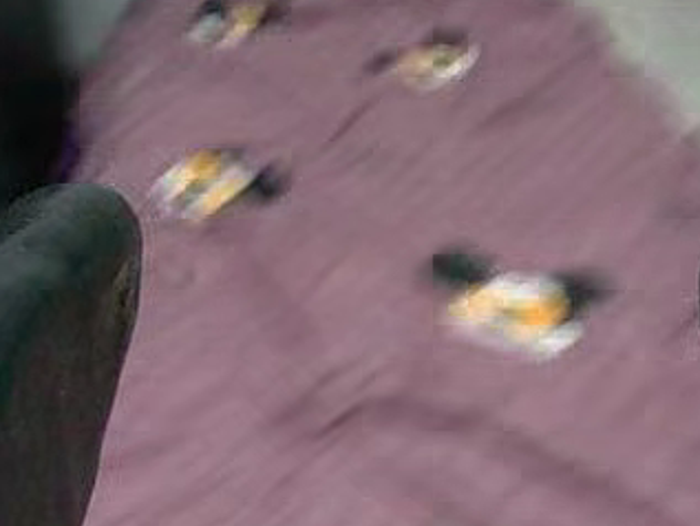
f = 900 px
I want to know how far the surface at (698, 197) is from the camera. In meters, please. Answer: 0.784 meters
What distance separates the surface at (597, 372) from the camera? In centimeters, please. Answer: 61.7 centimeters
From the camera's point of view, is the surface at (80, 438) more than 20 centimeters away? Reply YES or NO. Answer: NO
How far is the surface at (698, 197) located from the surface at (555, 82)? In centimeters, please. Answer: 25.8 centimeters
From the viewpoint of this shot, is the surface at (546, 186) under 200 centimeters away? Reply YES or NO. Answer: YES
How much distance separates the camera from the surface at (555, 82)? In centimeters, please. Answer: 98.3 centimeters
